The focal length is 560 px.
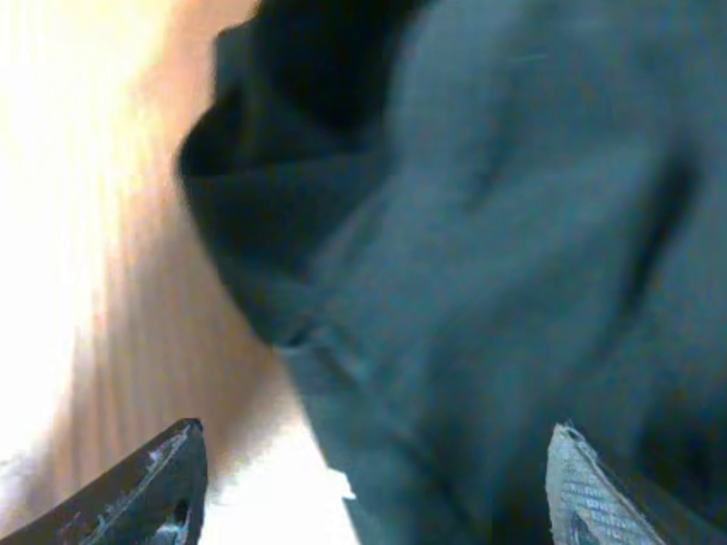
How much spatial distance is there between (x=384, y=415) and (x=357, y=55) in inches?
5.04

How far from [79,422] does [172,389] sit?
3.6 centimetres

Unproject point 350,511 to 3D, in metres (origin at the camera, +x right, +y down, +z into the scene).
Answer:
(-0.004, 0.076, 0.177)

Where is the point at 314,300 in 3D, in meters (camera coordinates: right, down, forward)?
(-0.015, 0.009, 0.179)

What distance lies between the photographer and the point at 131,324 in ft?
0.704

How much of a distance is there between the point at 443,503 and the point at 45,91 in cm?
25.4

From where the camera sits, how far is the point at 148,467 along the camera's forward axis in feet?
0.245

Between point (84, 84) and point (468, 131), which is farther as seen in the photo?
point (84, 84)

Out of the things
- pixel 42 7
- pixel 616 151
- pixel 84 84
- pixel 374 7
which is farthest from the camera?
pixel 42 7

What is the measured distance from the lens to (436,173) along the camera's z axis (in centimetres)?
18.2

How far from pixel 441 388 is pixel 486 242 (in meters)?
0.048

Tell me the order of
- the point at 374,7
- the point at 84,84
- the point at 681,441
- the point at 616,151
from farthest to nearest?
the point at 84,84, the point at 374,7, the point at 616,151, the point at 681,441

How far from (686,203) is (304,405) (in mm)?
142

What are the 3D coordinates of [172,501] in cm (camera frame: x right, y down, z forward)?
(-2.7, 3.3, 8.1)

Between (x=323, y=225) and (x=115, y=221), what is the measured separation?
0.103 m

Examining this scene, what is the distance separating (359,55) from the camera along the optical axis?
0.203 meters

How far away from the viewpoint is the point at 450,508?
0.162 metres

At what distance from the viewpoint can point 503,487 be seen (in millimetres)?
160

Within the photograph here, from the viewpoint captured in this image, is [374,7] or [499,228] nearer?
[499,228]

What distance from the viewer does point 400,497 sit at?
166 mm

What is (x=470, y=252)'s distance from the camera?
0.175 meters

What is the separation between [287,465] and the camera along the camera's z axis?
0.615 feet

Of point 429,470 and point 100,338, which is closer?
point 429,470
